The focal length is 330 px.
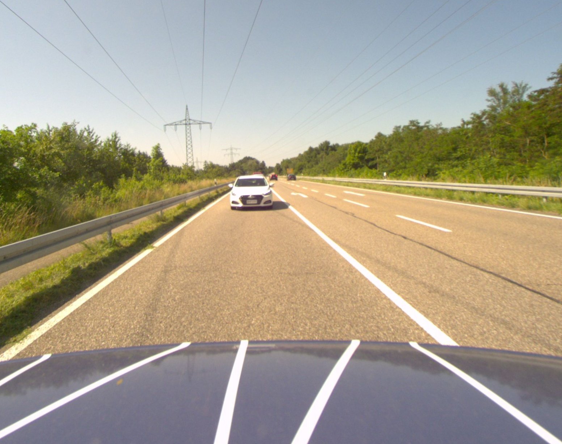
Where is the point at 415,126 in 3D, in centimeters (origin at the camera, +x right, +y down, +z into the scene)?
(1652, -1209, 4196)

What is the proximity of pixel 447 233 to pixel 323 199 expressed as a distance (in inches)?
436

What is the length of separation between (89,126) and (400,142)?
37313 millimetres

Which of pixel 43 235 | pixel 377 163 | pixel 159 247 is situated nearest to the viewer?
pixel 159 247

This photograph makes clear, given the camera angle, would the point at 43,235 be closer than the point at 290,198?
Yes

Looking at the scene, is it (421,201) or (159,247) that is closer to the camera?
(159,247)

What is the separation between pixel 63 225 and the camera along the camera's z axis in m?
10.3

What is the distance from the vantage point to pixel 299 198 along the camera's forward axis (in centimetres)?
2009

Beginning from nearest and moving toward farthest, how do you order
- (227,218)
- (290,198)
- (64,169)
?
(227,218) < (64,169) < (290,198)

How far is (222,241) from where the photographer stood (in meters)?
8.28

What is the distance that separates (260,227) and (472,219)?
21.9 feet

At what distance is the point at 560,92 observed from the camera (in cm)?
2259

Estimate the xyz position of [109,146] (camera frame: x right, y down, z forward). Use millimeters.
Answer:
(-20571, -8988, 36494)

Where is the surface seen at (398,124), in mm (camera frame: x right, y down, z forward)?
(15481, -13162, 44646)

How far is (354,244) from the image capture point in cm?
776

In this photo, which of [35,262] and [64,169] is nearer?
[35,262]

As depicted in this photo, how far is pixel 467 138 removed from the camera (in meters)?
27.4

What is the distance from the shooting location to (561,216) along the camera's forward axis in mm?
10695

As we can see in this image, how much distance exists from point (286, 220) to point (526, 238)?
6.27m

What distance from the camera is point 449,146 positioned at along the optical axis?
32211 mm

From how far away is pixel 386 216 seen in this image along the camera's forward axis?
11.9m

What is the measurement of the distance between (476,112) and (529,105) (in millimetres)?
3085

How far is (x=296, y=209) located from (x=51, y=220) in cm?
921
